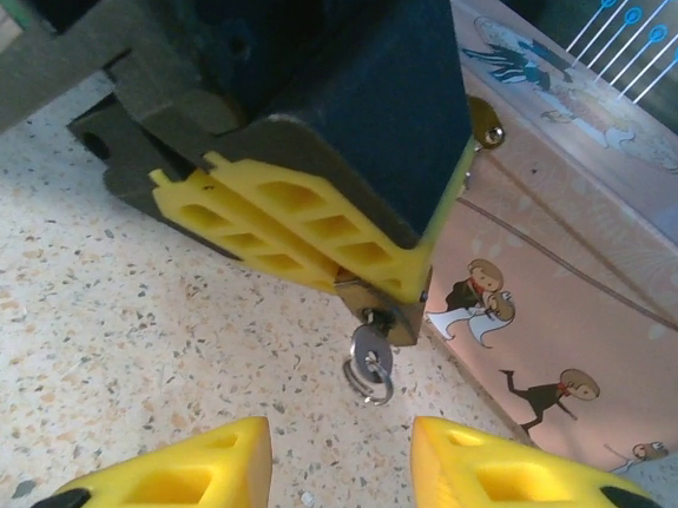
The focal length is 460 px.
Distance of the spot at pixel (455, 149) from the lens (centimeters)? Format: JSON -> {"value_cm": 9.2}
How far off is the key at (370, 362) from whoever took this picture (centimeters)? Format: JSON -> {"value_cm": 10.8}
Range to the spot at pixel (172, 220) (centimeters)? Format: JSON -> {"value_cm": 10.0}
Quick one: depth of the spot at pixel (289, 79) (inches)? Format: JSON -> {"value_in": 2.5}
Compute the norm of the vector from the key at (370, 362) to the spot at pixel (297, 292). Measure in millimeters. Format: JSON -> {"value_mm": 87}
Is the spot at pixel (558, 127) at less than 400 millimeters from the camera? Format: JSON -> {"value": true}
